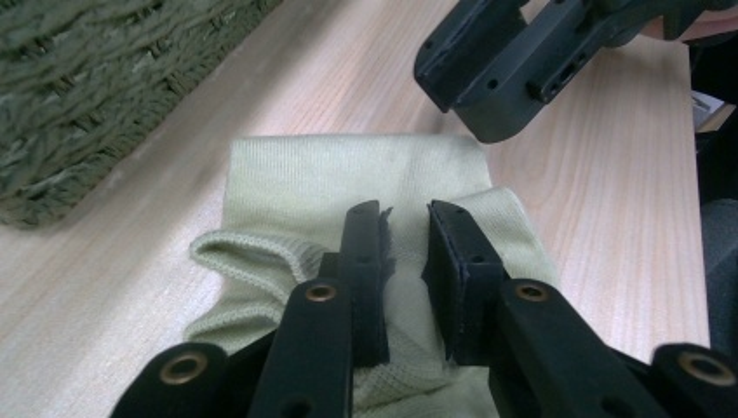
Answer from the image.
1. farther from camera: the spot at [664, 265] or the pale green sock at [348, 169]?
the spot at [664, 265]
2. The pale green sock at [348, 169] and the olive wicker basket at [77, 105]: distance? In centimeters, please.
about 7 centimeters
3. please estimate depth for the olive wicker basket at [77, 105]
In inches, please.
about 4 inches
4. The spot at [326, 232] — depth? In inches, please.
about 4 inches
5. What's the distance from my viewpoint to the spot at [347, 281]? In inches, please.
about 3 inches
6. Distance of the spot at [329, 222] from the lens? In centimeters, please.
about 10 centimeters
